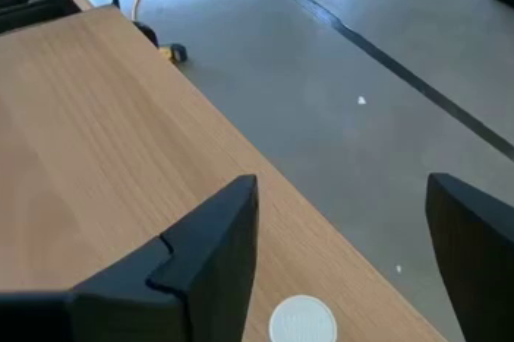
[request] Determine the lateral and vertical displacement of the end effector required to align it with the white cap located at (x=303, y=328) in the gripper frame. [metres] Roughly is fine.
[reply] 0.01m to the left, 0.08m down
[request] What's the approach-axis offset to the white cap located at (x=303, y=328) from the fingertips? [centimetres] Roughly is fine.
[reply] 4cm
